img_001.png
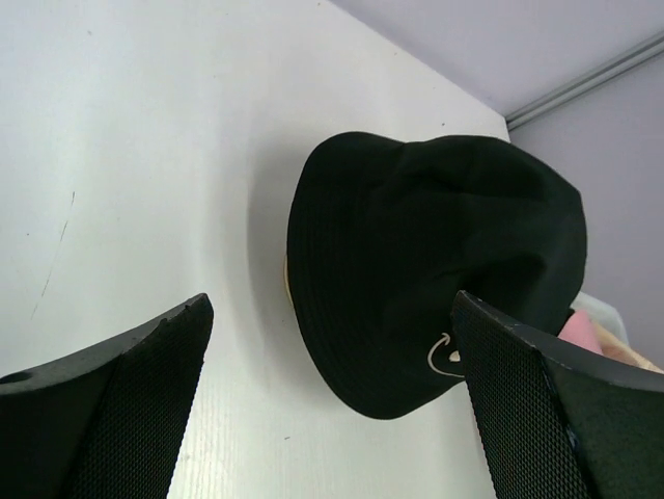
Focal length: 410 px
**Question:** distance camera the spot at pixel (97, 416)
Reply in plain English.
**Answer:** Relative to the camera, the spot at pixel (97, 416) sits at a depth of 0.079 metres.

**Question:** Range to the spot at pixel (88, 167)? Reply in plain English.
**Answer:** The z-distance from the camera to the spot at pixel (88, 167) is 0.307 metres.

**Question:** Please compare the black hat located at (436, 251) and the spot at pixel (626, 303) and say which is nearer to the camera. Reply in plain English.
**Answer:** From the camera's viewpoint, the closer of the black hat located at (436, 251) and the spot at pixel (626, 303) is the black hat located at (436, 251).

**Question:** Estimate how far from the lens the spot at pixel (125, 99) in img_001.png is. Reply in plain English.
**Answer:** The camera sees the spot at pixel (125, 99) in img_001.png at a depth of 0.342 metres.

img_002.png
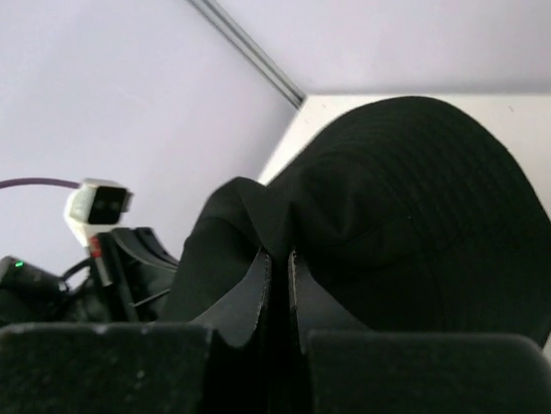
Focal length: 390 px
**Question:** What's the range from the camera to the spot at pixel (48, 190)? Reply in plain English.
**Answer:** In this image, the depth of the spot at pixel (48, 190) is roughly 0.685 metres.

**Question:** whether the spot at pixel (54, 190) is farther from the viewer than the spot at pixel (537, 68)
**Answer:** yes

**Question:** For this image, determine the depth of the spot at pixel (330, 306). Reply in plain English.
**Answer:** From the viewpoint of this photo, the spot at pixel (330, 306) is 0.091 metres away.

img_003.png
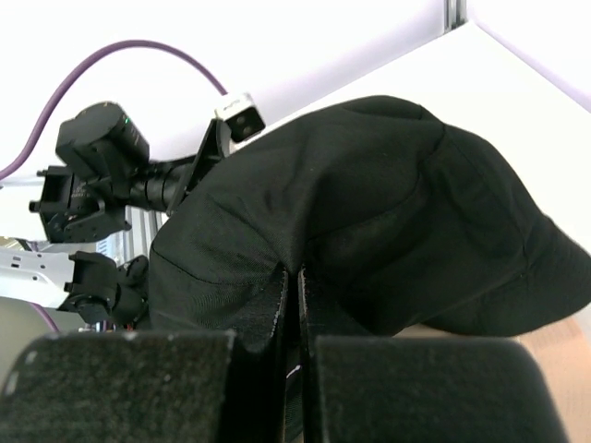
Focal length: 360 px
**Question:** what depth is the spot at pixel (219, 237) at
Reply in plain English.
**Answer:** The z-distance from the camera to the spot at pixel (219, 237) is 0.159 metres.

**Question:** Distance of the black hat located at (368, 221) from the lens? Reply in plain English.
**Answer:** The z-distance from the camera to the black hat located at (368, 221) is 0.168 metres.

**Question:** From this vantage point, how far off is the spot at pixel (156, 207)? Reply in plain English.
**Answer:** The distance between the lens and the spot at pixel (156, 207) is 0.383 metres.

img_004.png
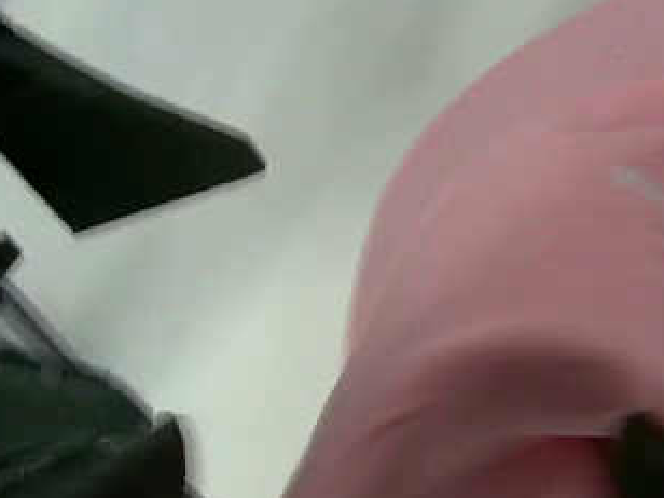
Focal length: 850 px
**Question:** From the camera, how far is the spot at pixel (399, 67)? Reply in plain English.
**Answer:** From the viewpoint of this photo, the spot at pixel (399, 67) is 0.492 metres away.

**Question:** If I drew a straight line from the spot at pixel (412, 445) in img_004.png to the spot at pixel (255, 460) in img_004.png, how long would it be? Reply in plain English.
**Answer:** From the spot at pixel (412, 445) in img_004.png to the spot at pixel (255, 460) in img_004.png it is 0.414 metres.

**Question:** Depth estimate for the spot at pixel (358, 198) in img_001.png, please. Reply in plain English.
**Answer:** The distance from the camera to the spot at pixel (358, 198) in img_001.png is 0.324 metres.

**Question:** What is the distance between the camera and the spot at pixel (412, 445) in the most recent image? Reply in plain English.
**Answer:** Seen from the camera, the spot at pixel (412, 445) in the most recent image lies at a depth of 0.137 metres.

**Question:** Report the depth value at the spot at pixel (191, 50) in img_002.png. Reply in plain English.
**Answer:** Relative to the camera, the spot at pixel (191, 50) in img_002.png sits at a depth of 0.787 metres.

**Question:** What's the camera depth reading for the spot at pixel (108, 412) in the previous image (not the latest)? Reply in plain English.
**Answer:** The camera sees the spot at pixel (108, 412) in the previous image (not the latest) at a depth of 0.031 metres.

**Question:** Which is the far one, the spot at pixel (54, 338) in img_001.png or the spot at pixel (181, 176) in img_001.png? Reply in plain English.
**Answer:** Between the spot at pixel (54, 338) in img_001.png and the spot at pixel (181, 176) in img_001.png, the greater distance from the camera belongs to the spot at pixel (181, 176) in img_001.png.

